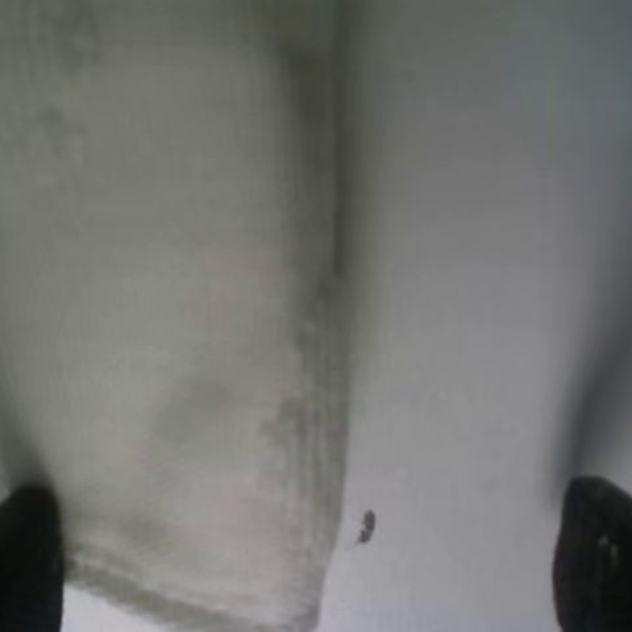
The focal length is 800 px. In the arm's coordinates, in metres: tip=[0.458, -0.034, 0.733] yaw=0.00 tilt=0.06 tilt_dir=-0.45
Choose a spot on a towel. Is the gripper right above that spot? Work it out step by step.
Towel: pixel (152, 303)
Where the gripper would land: (297, 515)
Error right in the image: about -0.020 m
Error up in the image: about 0.037 m
Image right, in the arm's axes = (cos(yaw), sin(yaw)) = (cos(0.00), sin(0.00)) = (1.000, 0.000)
Image up, in the arm's axes = (-sin(yaw), cos(yaw)) = (0.000, 1.000)
Move = error right * image right + error up * image up = -0.020 * (1.000, 0.000) + 0.037 * (0.000, 1.000) = (-0.020, 0.037) m
Target = tip + move = (0.458, -0.034) + (-0.020, 0.037) = (0.438, 0.003) m
Length of the move = sqrt((-0.020)^2 + 0.037^2) = 0.042 m
Lined up (within 0.02 m)? 0.042 >= 0.02, so no
